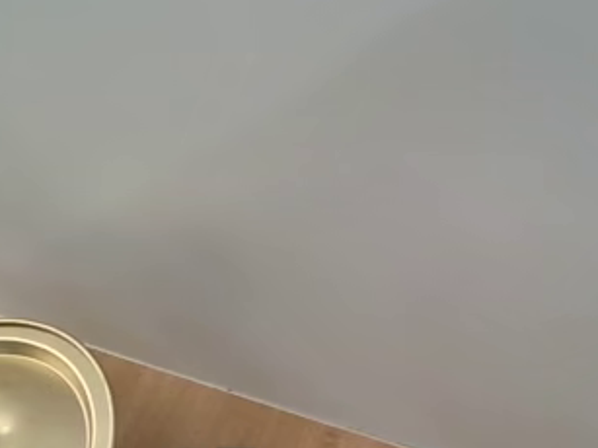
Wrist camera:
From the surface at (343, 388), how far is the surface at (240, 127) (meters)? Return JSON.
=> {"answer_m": 0.177}
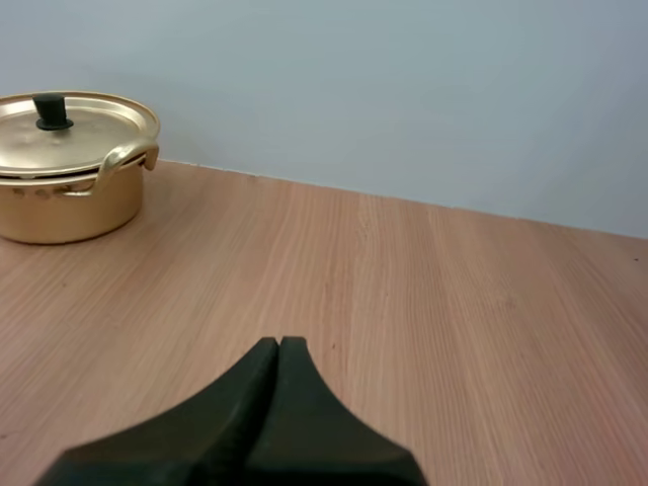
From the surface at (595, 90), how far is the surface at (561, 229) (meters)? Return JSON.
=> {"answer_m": 0.163}
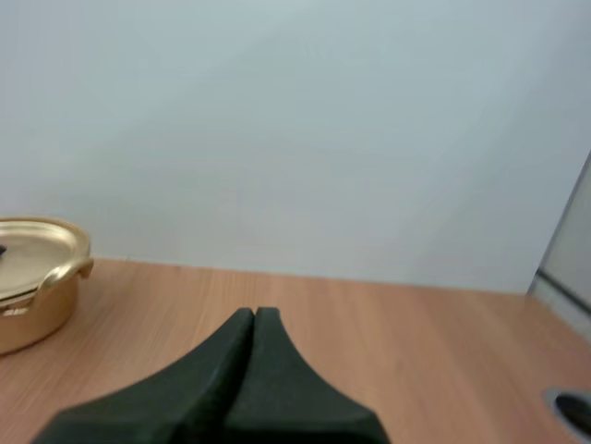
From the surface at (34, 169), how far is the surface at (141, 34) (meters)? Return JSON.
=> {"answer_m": 0.220}
